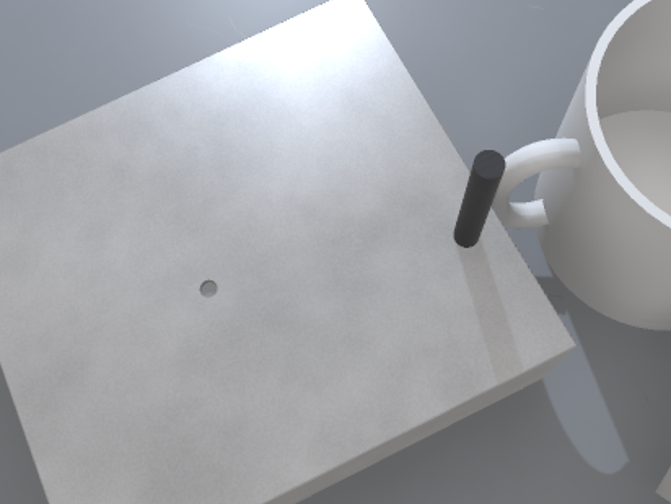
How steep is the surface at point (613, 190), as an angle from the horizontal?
89°

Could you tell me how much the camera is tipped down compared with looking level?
73°

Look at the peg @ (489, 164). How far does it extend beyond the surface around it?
6 centimetres

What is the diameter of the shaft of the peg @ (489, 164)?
1 centimetre

